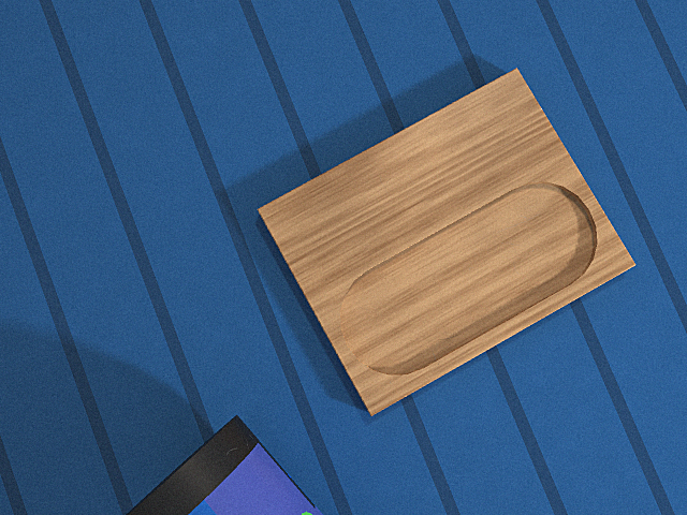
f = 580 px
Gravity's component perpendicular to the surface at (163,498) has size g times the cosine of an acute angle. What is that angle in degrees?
2 deg
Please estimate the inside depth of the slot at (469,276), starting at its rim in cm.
0.4cm
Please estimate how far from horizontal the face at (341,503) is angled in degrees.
0 deg
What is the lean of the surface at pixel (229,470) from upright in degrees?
46 deg
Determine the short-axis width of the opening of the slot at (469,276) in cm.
5.5cm
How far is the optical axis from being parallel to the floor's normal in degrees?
5 deg
